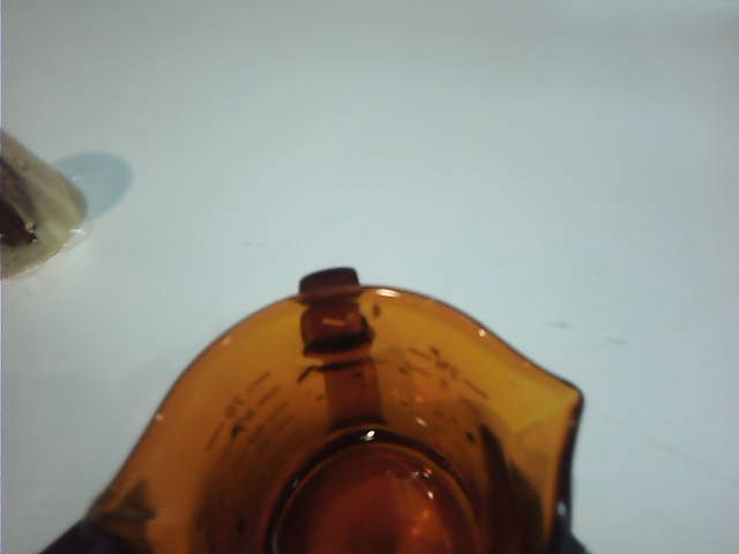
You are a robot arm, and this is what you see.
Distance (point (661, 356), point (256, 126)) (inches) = 7.1
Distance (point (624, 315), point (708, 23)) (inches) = 7.9
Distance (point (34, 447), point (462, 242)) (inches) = 5.5
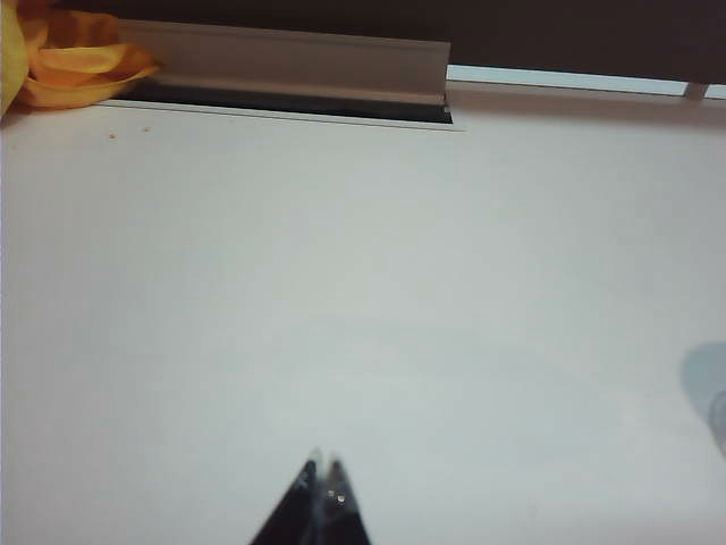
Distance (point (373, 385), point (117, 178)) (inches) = 10.9
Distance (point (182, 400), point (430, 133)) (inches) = 14.2
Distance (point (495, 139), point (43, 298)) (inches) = 15.7
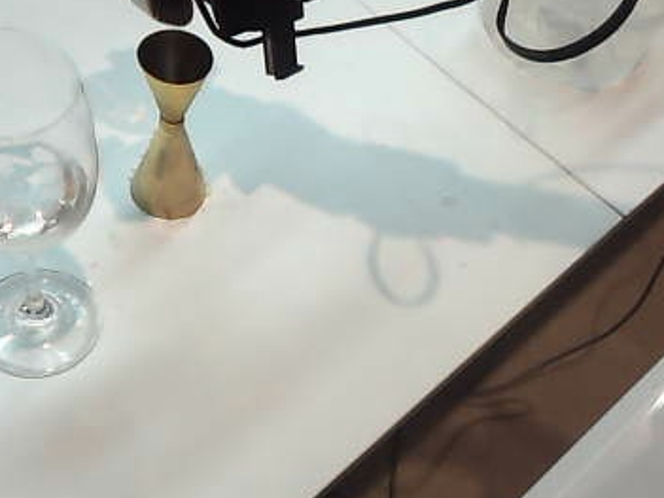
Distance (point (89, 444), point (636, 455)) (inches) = 13.8
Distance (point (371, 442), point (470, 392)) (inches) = 41.5
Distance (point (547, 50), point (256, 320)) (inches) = 13.9
